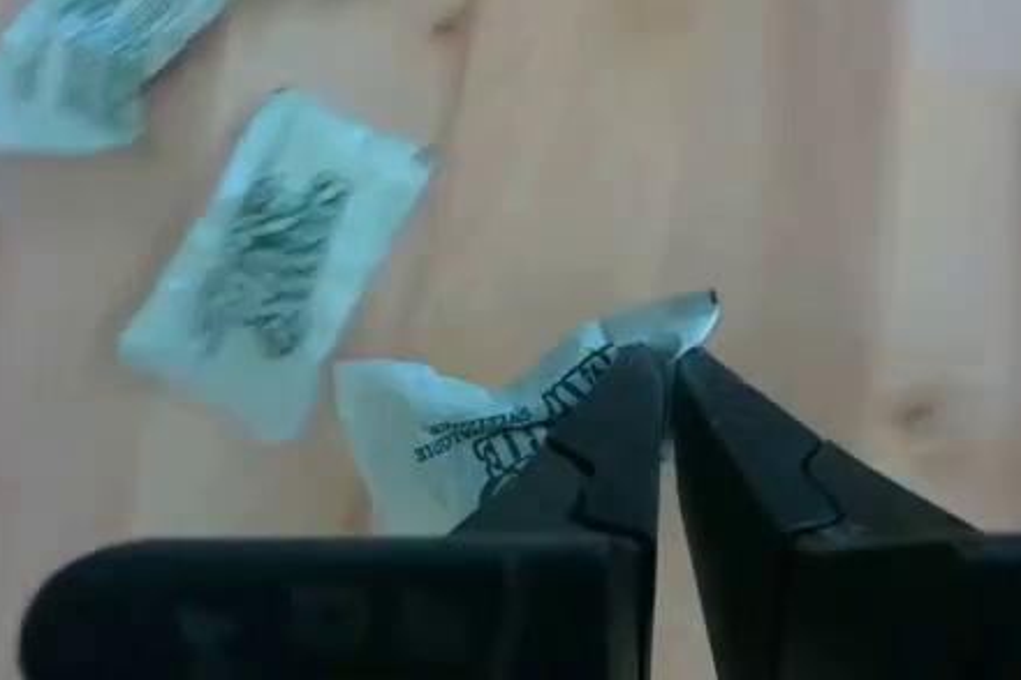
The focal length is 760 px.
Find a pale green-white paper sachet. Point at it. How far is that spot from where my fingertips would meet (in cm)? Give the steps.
Where the fingertips would meet: pixel (683, 387), depth ≈ 10.9 cm
Pale green-white paper sachet: pixel (230, 334), depth ≈ 13.4 cm
Ahead = object depth - fingertip depth = 13.4 - 10.9 = 2.5 cm
Right of the fingertips ≈ -7.8 cm
Down from the fingertips ≈ -0.5 cm
Distance = √(ahead² + right² + down²) = √(2.5² + (-7.8)² + (-0.5)²) = 8.2 cm
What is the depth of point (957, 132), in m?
0.156
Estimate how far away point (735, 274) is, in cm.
14.7
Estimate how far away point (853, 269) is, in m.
0.150
